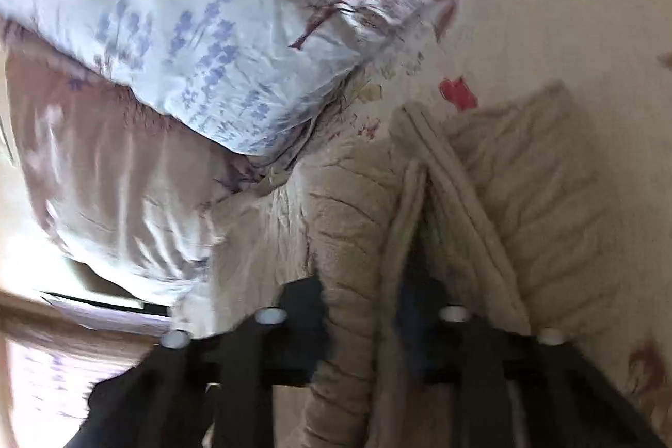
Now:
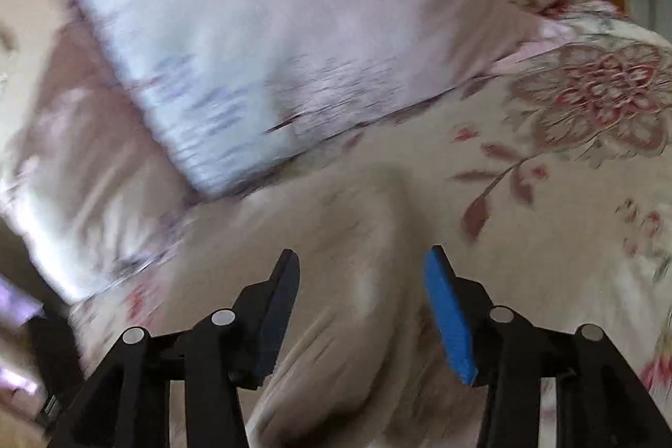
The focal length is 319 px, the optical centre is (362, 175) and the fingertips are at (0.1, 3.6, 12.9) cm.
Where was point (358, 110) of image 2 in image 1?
out of view
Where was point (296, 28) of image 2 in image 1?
out of view
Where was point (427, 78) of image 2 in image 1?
out of view
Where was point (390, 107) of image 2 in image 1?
out of view
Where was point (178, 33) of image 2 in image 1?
out of view
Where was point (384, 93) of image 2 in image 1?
out of view
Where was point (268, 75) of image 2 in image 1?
out of view
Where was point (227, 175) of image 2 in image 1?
[266, 127]
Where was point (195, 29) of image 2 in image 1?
out of view
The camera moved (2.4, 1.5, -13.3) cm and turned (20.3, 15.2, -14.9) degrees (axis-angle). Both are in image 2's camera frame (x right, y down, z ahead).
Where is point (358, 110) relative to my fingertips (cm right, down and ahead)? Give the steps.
Match in image 1: out of view, so can't triangulate
Estimated depth ≈ 29.7 cm
Right of the camera = (x - centre x) * depth / focal length = (358 - 362) * 29.7 / 319 = -0.4 cm
Down from the camera = (y - centre y) * depth / focal length = (110 - 175) * 29.7 / 319 = -6.1 cm
Offset = (right, down, depth) - fingertips = (-0.4, -6.1, 29.7) - (0.1, 3.6, 12.9) = (-0.5, -9.7, 16.8) cm
Between the fingers? no
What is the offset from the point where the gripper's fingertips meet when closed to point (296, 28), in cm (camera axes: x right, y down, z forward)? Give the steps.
Match in image 1: out of view, so can't triangulate
Estimated depth ≈ 23.9 cm
Right of the camera ≈ -5.5 cm
Down from the camera ≈ -12.1 cm
Offset = (right, down, depth) - fingertips = (-5.5, -12.1, 23.9) - (0.1, 3.6, 12.9) = (-5.6, -15.7, 11.0) cm
Between the fingers? no
